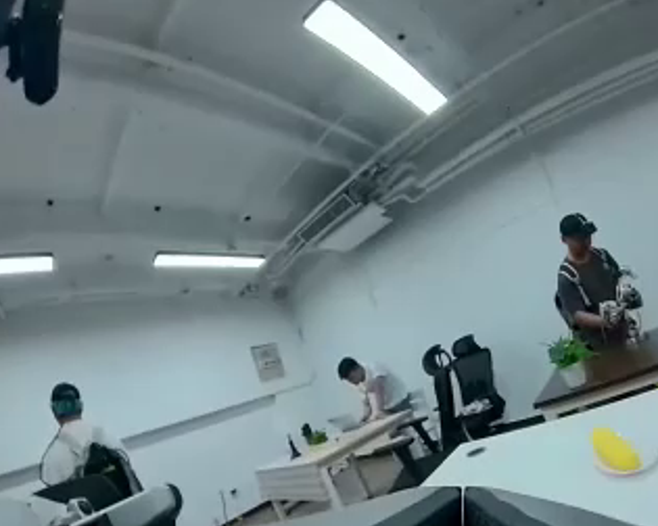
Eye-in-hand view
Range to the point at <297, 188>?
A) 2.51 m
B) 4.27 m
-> B) 4.27 m
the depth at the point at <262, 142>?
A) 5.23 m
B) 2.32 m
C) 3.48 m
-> C) 3.48 m
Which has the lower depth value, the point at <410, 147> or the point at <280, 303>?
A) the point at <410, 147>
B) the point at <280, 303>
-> A) the point at <410, 147>
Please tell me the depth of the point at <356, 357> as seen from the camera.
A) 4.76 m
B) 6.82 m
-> A) 4.76 m
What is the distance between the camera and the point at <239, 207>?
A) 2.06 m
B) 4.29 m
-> B) 4.29 m
